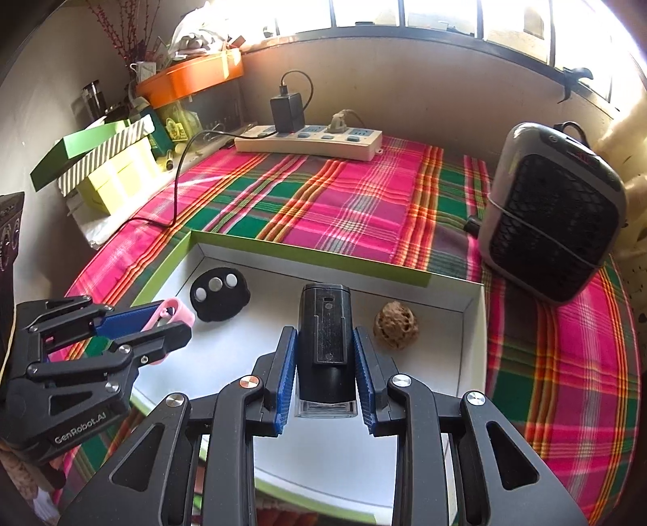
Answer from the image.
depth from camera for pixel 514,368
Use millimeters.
I'd say 129 millimeters.
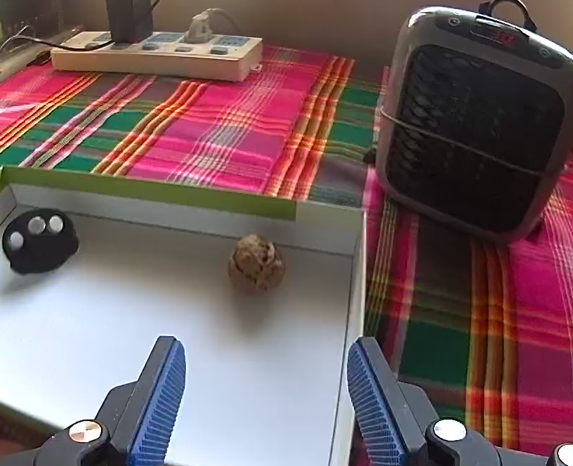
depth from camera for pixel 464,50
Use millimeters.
I'd say 202 millimeters.
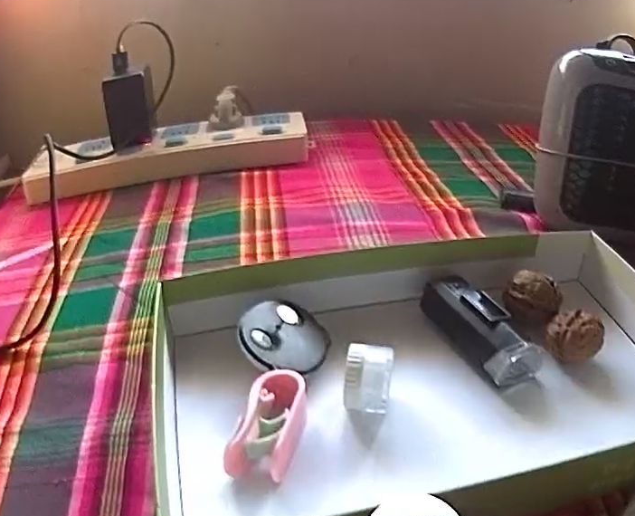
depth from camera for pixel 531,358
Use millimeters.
I'd say 233 millimeters.
